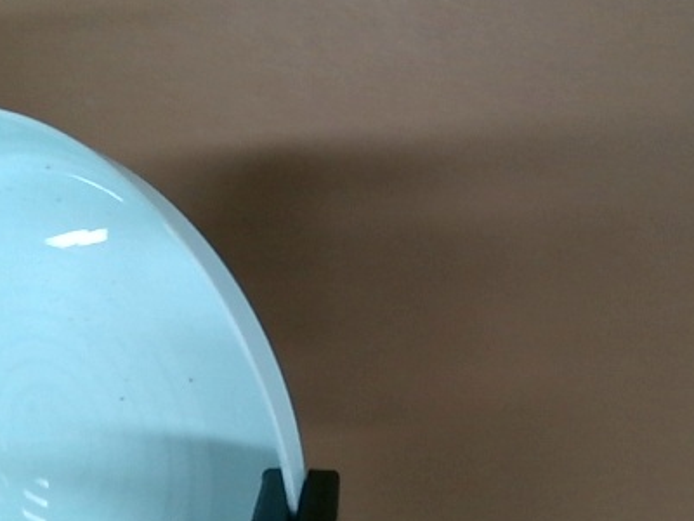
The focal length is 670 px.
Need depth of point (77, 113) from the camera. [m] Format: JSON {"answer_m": 0.448}
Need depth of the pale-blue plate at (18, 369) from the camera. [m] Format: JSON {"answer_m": 0.190}
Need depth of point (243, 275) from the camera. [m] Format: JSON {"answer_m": 0.473}
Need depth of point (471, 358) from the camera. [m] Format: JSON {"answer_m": 0.480}
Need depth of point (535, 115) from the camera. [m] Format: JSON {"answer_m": 0.437}
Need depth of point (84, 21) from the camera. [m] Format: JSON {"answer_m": 0.433}
